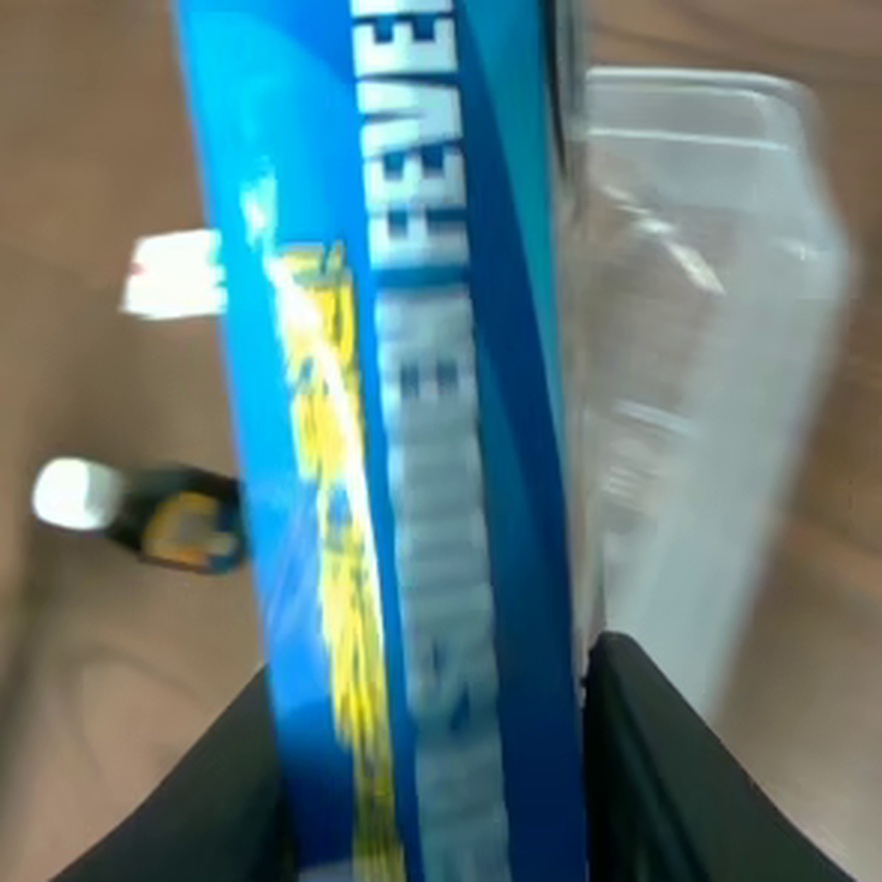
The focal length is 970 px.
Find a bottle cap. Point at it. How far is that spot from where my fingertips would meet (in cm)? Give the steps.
Where the fingertips would meet: at (455, 711), depth ≈ 9.5 cm
Bottle cap: at (79, 488), depth ≈ 44.3 cm
Forward = object depth − fingertip depth = 44.3 − 9.5 = 34.8 cm
Right of the fingertips ≈ -17.3 cm
Down from the fingertips ≈ 2.7 cm
Total distance = √(forward² + right² + down²) = √(34.8² + (-17.3)² + 2.7²) = 39.0 cm
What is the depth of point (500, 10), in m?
0.061
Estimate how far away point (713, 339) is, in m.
0.400
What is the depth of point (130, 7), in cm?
79.9
